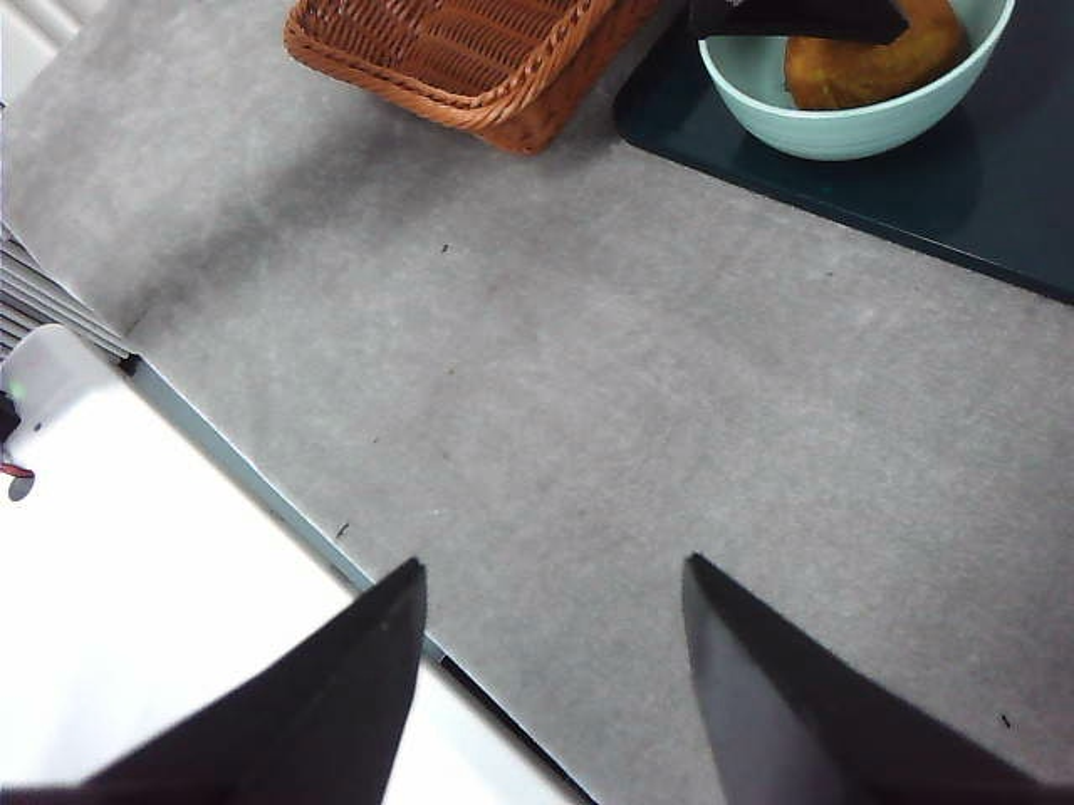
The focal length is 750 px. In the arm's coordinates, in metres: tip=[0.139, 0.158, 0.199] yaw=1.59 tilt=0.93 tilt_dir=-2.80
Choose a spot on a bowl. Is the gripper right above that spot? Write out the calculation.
Bowl: at (744, 66)
Going straight down, the gripper lands at: (743, 706)
Gap right in the image ≈ 0.038 m
Gap up in the image ≈ 0.268 m
Image right, in the arm's axes = (cos(yaw), sin(yaw)) = (cos(1.59), sin(1.59)) = (-0.019, 1.000)
Image up, in the arm's axes = (-sin(yaw), cos(yaw)) = (-1.000, -0.019)
Move = gap right · image right + gap up · image up = 0.038 · (-0.019, 1.000) + 0.268 · (-1.000, -0.019) = (-0.269, 0.033) m
Goal = tip + move = (0.139, 0.158) + (-0.269, 0.033) = (-0.130, 0.191) m
Length of the move = √((-0.269)² + 0.033²) = 0.271 m
Lined up (within 0.02 m)? 0.271 ≥ 0.02, so no
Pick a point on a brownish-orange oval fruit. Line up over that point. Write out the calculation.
Brownish-orange oval fruit: at (833, 74)
Going straight down, the gripper lands at: (743, 706)
Gap right in the image ≈ 0.073 m
Gap up in the image ≈ 0.239 m
Image right, in the arm's axes = (cos(yaw), sin(yaw)) = (cos(1.59), sin(1.59)) = (-0.019, 1.000)
Image up, in the arm's axes = (-sin(yaw), cos(yaw)) = (-1.000, -0.019)
Move = gap right · image right + gap up · image up = 0.073 · (-0.019, 1.000) + 0.239 · (-1.000, -0.019) = (-0.240, 0.068) m
Goal = tip + move = (0.139, 0.158) + (-0.240, 0.068) = (-0.101, 0.226) m
Length of the move = √((-0.240)² + 0.068²) = 0.249 m
Lined up before moving (within 0.02 m)? 0.249 ≥ 0.02, so no
